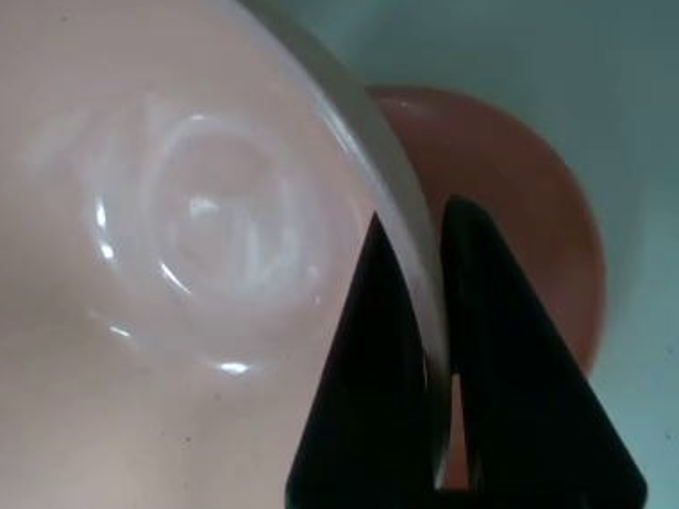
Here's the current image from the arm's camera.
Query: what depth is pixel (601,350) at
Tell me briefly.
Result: The depth is 159 mm.
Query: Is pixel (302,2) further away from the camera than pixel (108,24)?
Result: Yes
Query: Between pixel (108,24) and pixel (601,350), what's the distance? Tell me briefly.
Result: Roughly 152 mm in a straight line.
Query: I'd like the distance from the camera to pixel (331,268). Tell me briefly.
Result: It's 154 mm away.
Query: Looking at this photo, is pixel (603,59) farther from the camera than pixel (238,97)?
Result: Yes
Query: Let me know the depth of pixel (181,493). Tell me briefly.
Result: Its depth is about 166 mm.
